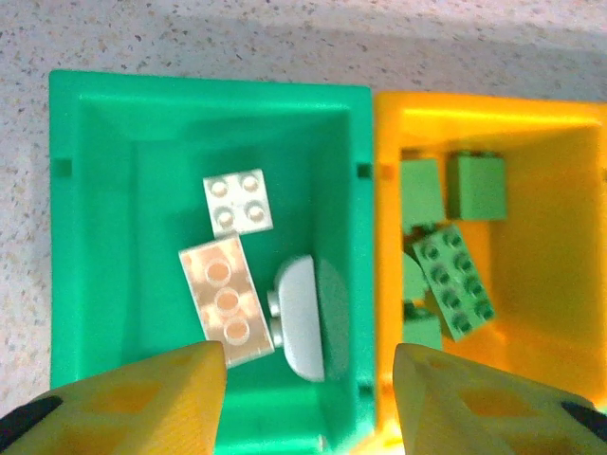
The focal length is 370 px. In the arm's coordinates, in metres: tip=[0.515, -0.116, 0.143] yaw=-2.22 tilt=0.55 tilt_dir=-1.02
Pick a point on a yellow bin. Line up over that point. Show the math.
Yellow bin: at (541, 260)
Going straight down, the gripper lands at: (266, 298)
Offset right in the image ≈ 0.141 m
Offset up in the image ≈ 0.021 m
Image right, in the arm's axes = (cos(yaw), sin(yaw)) = (cos(-2.22), sin(-2.22)) = (-0.605, -0.797)
Image up, in the arm's axes = (-sin(yaw), cos(yaw)) = (0.797, -0.605)
Move = offset right × image right + offset up × image up = 0.141 × (-0.605, -0.797) + 0.021 × (0.797, -0.605) = (-0.069, -0.125) m
New position = tip + move = (0.515, -0.116) + (-0.069, -0.125) = (0.446, -0.241) m
Distance to move = √((-0.069)² + (-0.125)²) = 0.143 m
Lined up before moving (within 0.02 m)? 0.143 ≥ 0.02, so no
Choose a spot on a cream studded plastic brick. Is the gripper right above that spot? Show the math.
Cream studded plastic brick: at (237, 196)
Going straight down, the gripper lands at: (266, 298)
Offset right in the image ≈ -0.016 m
Offset up in the image ≈ 0.054 m
Image right, in the arm's axes = (cos(yaw), sin(yaw)) = (cos(-2.22), sin(-2.22)) = (-0.605, -0.797)
Image up, in the arm's axes = (-sin(yaw), cos(yaw)) = (0.797, -0.605)
Move = offset right × image right + offset up × image up = -0.016 × (-0.605, -0.797) + 0.054 × (0.797, -0.605) = (0.053, -0.020) m
New position = tip + move = (0.515, -0.116) + (0.053, -0.020) = (0.568, -0.136) m
Distance to move = √(0.053² + (-0.020)²) = 0.057 m
Lined up (within 0.02 m)? 0.057 ≥ 0.02, so no
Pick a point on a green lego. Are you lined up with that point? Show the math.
Green lego: at (460, 298)
Going straight down, the gripper lands at: (266, 298)
Offset right in the image ≈ 0.112 m
Offset up in the image ≈ -0.003 m
Image right, in the arm's axes = (cos(yaw), sin(yaw)) = (cos(-2.22), sin(-2.22)) = (-0.605, -0.797)
Image up, in the arm's axes = (-sin(yaw), cos(yaw)) = (0.797, -0.605)
Move = offset right × image right + offset up × image up = 0.112 × (-0.605, -0.797) + (-0.003) × (0.797, -0.605) = (-0.070, -0.087) m
New position = tip + move = (0.515, -0.116) + (-0.070, -0.087) = (0.445, -0.203) m
Distance to move = √((-0.070)² + (-0.087)²) = 0.112 m
Lined up (within 0.02 m)? 0.112 ≥ 0.02, so no
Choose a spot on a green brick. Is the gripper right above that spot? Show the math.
Green brick: at (422, 208)
Going straight down, the gripper lands at: (266, 298)
Offset right in the image ≈ 0.091 m
Offset up in the image ≈ 0.050 m
Image right, in the arm's axes = (cos(yaw), sin(yaw)) = (cos(-2.22), sin(-2.22)) = (-0.605, -0.797)
Image up, in the arm's axes = (-sin(yaw), cos(yaw)) = (0.797, -0.605)
Move = offset right × image right + offset up × image up = 0.091 × (-0.605, -0.797) + 0.050 × (0.797, -0.605) = (-0.015, -0.103) m
New position = tip + move = (0.515, -0.116) + (-0.015, -0.103) = (0.500, -0.219) m
Distance to move = √((-0.015)² + (-0.103)²) = 0.104 m
Lined up (within 0.02 m)? 0.104 ≥ 0.02, so no
